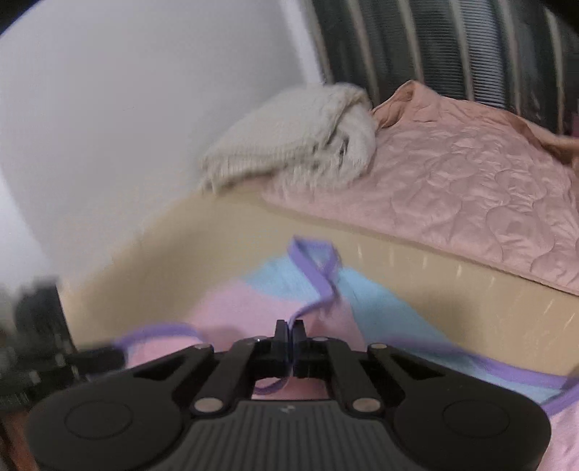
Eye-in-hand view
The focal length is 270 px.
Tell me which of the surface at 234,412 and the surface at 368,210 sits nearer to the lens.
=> surface at 234,412
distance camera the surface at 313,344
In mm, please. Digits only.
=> 101
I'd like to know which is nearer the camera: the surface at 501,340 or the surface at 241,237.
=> surface at 501,340
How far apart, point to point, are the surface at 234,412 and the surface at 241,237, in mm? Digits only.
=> 299
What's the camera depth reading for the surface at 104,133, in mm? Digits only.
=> 357
